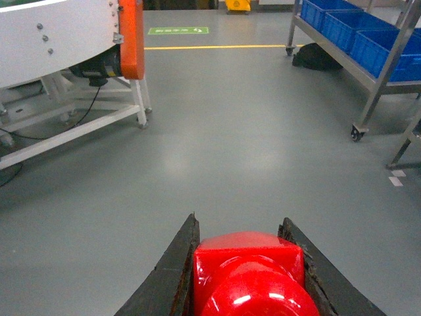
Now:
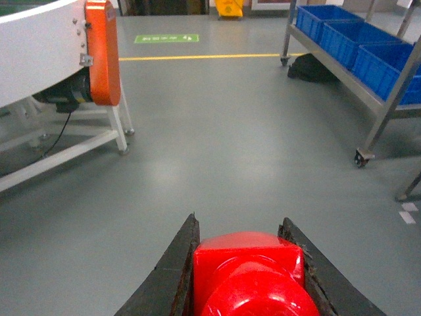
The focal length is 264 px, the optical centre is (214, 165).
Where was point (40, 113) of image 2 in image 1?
[70, 91]
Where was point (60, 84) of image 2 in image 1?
[95, 59]
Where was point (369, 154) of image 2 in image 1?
[364, 128]
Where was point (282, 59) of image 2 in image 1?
[287, 49]
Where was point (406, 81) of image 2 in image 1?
[395, 58]
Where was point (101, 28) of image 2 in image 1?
[131, 11]
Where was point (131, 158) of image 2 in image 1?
[150, 132]
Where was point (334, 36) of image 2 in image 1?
[335, 24]
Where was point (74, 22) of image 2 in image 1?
[110, 5]
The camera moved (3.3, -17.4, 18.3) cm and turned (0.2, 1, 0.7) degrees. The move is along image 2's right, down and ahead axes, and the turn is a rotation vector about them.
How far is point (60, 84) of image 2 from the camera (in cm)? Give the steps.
In image 1: (95, 59)
Lens distortion: small
Without the rotation = (95, 59) rotated by (-0.2, -1, -0.7) degrees = (88, 61)
Disparity in x = 88 - 60 = 28 px
Pixels from centre = 88 - 214 = -126 px
Depth = (focal length * move right - pixels from centre * move ahead) / disparity = (264 * 3.3 - (-126) * 18.3) / 28 = (871.2 - (-2305.8)) / 28 = 3177 / 28 = 113.5 cm
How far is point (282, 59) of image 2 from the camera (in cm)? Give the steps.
In image 1: (287, 49)
Lens distortion: small
Without the rotation = (287, 49) rotated by (-0.2, -1, -0.7) degrees = (281, 50)
Disparity in y = 50 - 59 = -9 px, too small to triangulate
Estimated depth: about 259.5 cm
